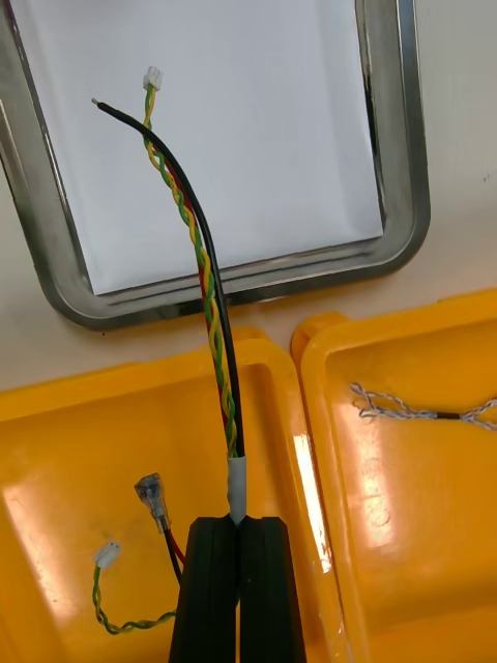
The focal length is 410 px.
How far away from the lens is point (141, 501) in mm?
336

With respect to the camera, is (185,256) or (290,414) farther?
(185,256)

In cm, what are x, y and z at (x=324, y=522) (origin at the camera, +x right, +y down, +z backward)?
(5.7, 12.9, -27.4)

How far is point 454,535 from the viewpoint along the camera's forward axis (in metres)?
0.36

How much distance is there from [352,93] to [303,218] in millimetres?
86

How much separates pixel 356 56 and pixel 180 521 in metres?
0.37

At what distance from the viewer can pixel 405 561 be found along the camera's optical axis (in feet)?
1.20

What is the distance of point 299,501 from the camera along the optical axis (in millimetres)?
270

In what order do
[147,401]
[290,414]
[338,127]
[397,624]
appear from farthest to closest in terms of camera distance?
[397,624] → [147,401] → [338,127] → [290,414]

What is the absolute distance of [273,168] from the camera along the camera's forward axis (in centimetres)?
27.9

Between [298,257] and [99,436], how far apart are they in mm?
206

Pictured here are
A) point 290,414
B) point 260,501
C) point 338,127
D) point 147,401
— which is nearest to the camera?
point 290,414

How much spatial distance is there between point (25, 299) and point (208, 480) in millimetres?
199

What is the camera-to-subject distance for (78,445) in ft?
1.05

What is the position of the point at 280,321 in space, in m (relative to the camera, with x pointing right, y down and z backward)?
(0.030, -0.007, -0.309)

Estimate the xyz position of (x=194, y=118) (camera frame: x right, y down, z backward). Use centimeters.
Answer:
(-3.0, -14.1, -26.9)

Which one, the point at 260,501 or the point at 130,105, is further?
the point at 260,501

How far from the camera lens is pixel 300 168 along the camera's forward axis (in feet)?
0.92

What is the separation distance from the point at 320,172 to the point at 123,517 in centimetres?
31.1

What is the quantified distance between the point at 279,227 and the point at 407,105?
0.352 ft

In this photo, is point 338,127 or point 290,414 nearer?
point 290,414

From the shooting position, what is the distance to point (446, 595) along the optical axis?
0.38 m

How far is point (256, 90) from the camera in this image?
267 millimetres
